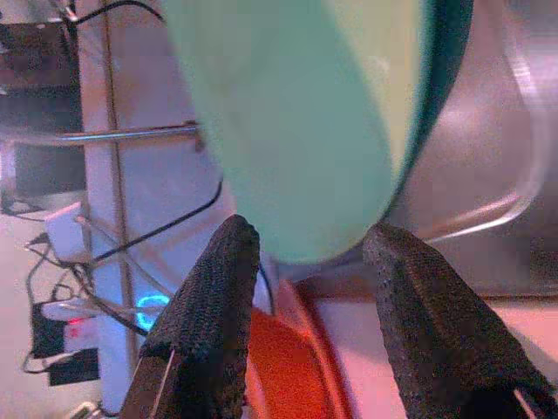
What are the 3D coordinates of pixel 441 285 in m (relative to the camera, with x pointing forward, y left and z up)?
(0.071, -0.032, -0.015)

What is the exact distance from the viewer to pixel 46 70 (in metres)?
0.556

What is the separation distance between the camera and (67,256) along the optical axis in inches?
18.03

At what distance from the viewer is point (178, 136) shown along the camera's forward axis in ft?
1.668

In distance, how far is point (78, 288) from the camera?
0.484 m

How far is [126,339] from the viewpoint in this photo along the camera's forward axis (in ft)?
1.516

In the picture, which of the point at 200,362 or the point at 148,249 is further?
the point at 148,249

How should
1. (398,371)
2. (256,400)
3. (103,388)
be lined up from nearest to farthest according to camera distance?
(398,371) < (256,400) < (103,388)

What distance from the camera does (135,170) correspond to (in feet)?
1.711

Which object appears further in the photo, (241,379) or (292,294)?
(292,294)

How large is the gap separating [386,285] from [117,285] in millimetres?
468

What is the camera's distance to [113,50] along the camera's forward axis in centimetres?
55.2

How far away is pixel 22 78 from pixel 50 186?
171 millimetres

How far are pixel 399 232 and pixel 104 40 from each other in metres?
0.616

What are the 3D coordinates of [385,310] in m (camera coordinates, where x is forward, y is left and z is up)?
(0.088, -0.025, -0.025)

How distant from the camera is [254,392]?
0.259 meters

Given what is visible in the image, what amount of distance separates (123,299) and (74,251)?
0.292ft

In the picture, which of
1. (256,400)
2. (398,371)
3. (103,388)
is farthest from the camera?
(103,388)

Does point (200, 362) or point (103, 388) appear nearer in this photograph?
point (200, 362)

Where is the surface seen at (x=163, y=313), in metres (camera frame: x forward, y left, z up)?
(0.068, 0.023, -0.020)

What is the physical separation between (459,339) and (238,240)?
0.050 meters

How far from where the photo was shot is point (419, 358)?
70 mm
